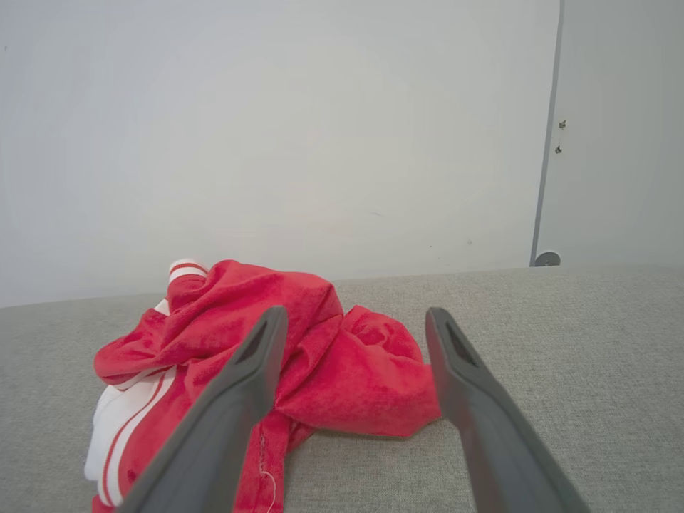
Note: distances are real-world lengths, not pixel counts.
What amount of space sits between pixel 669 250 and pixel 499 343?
508mm

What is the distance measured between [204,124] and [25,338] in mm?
357

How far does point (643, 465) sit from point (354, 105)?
1.574ft

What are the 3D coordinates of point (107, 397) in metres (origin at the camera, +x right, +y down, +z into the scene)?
(-0.158, 0.095, 0.237)

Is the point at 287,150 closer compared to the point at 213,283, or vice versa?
the point at 213,283

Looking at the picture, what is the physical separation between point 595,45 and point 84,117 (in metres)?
0.750

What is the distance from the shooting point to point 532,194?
0.523 m

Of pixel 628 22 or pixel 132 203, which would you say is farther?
pixel 132 203

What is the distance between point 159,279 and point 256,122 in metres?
0.352

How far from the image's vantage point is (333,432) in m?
0.221

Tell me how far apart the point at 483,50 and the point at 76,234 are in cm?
73.5

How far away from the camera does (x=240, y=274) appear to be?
210mm

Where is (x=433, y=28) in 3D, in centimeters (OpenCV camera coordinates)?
(11.8, -29.4, 44.4)

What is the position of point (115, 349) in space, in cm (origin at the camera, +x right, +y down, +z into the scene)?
(-14.4, 5.9, 22.5)

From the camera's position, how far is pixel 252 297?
199 millimetres

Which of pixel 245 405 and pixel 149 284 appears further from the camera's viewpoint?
pixel 149 284

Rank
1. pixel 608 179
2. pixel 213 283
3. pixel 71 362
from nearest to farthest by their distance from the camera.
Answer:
pixel 213 283, pixel 71 362, pixel 608 179

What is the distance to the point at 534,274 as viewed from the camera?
1.220 ft

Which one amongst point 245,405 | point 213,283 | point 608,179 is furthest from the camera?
point 608,179

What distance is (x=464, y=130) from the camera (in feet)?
1.622

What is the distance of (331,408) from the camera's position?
0.614ft

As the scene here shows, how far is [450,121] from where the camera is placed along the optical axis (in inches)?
19.35

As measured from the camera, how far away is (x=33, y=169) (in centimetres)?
59.8
